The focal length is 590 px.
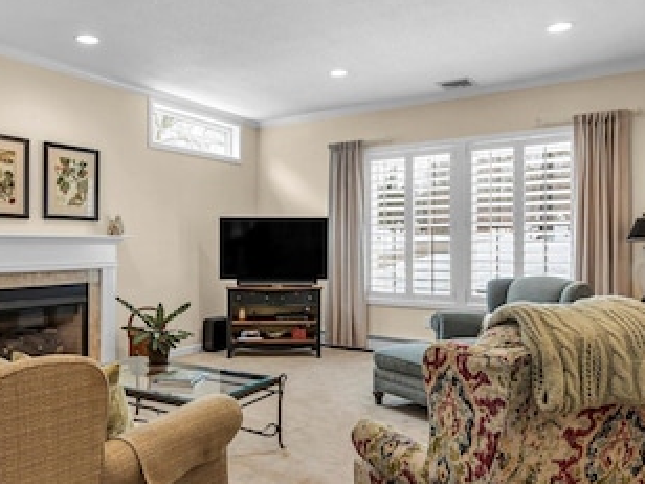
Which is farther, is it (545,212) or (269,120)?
(269,120)

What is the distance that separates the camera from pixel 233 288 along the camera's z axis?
625 cm

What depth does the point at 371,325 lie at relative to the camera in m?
6.72

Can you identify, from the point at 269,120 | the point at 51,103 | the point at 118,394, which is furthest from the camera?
the point at 269,120

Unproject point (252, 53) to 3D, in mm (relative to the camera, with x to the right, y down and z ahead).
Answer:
(-602, -1538, 4888)

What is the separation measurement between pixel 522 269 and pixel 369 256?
5.31ft

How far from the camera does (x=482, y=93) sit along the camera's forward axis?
616 centimetres

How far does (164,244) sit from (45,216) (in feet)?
4.74

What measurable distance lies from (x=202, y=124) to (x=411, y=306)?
10.1 ft

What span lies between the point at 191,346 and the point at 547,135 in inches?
163

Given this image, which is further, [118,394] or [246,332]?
[246,332]

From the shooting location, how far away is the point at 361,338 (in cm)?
665

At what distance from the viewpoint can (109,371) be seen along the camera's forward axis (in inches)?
80.6

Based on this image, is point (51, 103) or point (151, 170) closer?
point (51, 103)

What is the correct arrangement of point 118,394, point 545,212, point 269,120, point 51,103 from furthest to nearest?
1. point 269,120
2. point 545,212
3. point 51,103
4. point 118,394

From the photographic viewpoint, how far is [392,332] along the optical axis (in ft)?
21.6

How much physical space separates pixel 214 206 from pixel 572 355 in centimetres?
571

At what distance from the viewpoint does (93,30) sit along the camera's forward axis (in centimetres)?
422

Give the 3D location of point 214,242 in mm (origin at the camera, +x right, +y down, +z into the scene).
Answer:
(-1264, 11, 6682)

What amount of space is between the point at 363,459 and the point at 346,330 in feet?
15.3

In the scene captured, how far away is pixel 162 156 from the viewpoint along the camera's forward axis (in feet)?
19.7

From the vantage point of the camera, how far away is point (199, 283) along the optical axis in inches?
256

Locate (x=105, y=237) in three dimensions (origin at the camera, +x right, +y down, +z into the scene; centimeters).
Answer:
(-197, -3, 516)
